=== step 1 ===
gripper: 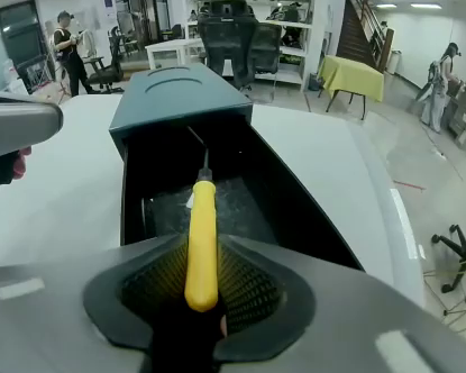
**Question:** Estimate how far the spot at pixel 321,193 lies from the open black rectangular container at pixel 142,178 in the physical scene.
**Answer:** 7.7 inches.

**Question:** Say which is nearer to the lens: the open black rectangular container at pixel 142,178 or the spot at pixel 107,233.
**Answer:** The spot at pixel 107,233.

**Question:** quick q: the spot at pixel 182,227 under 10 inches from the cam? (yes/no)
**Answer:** Yes.

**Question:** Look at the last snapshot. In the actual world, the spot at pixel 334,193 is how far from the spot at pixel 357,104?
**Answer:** 119.0 inches.

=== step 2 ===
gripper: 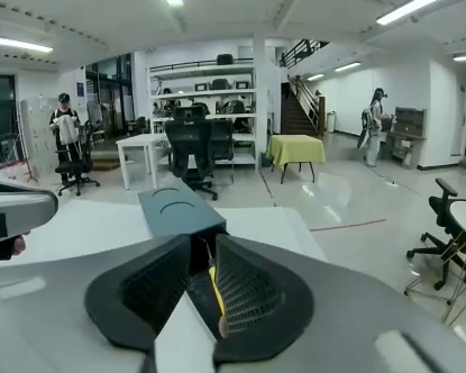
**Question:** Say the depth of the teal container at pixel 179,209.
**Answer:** 15.3 inches.

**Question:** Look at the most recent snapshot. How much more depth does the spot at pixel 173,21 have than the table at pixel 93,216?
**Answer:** 56.3 inches.

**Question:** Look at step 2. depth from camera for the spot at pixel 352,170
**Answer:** 119.4 inches.

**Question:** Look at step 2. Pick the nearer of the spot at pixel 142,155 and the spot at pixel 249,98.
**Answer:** The spot at pixel 249,98.

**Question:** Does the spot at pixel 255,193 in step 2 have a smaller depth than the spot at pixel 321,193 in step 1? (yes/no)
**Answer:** No.

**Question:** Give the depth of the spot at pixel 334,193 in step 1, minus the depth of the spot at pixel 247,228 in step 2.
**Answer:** -10.2 inches.

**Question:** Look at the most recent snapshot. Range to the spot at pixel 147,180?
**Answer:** 104.3 inches.

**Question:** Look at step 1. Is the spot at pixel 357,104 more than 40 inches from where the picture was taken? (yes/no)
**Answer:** Yes.

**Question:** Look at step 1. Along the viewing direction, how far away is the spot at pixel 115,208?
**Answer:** 6.1 inches.

